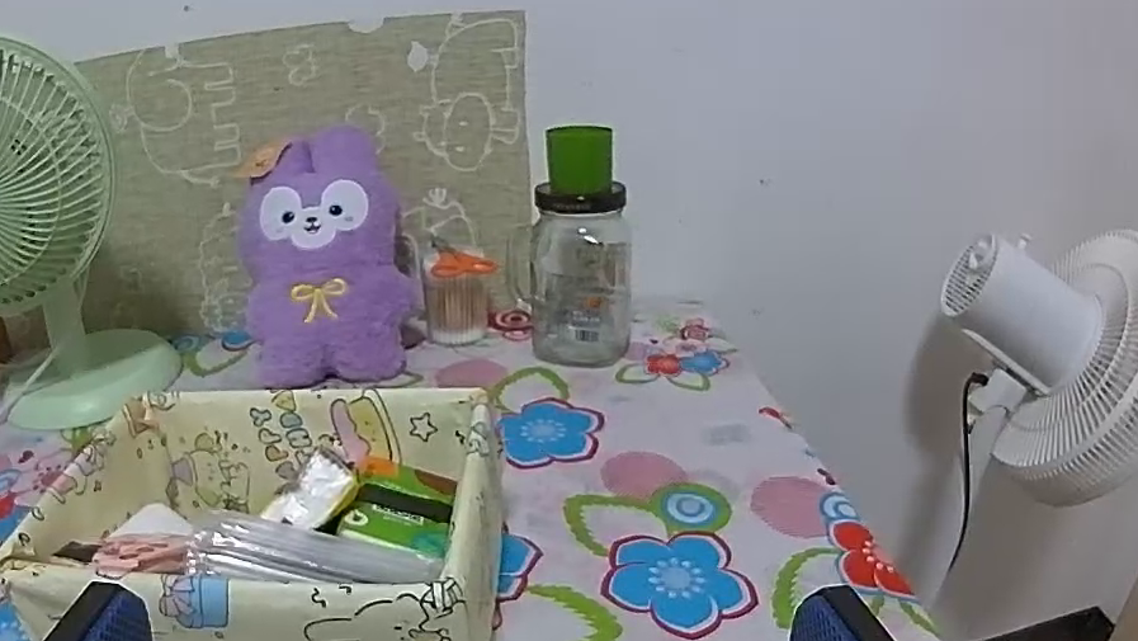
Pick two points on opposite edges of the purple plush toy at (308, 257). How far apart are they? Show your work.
Actual span ≈ 12.4 cm
Edges: (244, 263), (394, 250)
Span in the image = √((394 - 244)² + (263 - 250)²) = 151 px
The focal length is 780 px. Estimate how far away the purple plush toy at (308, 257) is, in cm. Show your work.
Depth = focal length × actual span / span in the image = 780 × 12.4 / 151 = 64.1 cm
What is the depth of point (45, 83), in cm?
45.0
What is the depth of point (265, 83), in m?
0.65
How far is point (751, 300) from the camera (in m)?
0.75
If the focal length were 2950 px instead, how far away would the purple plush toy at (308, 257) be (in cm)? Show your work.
Depth = focal length × actual span / span in the image = 2950 × 12.4 / 151 = 242.3 cm
